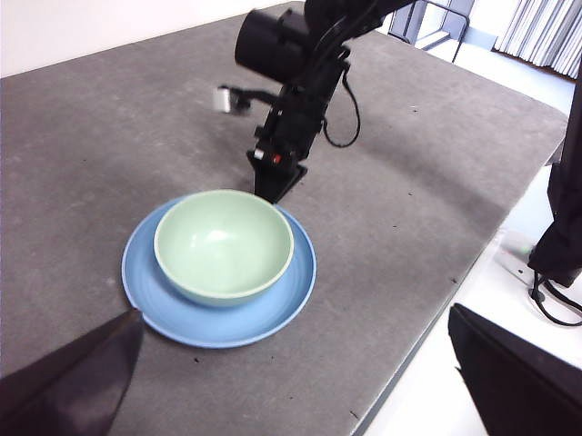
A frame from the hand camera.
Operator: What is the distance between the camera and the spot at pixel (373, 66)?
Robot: Approximately 93.4 cm.
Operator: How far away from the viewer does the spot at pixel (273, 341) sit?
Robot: The camera is 42.9 cm from the spot at pixel (273, 341).
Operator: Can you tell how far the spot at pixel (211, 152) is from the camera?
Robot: 64.4 cm from the camera.
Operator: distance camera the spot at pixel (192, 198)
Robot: Looks like 46.1 cm.
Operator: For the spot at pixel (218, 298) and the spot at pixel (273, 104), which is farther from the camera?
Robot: That's the spot at pixel (273, 104).
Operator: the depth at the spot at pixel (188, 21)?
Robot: Roughly 95.8 cm from the viewpoint.
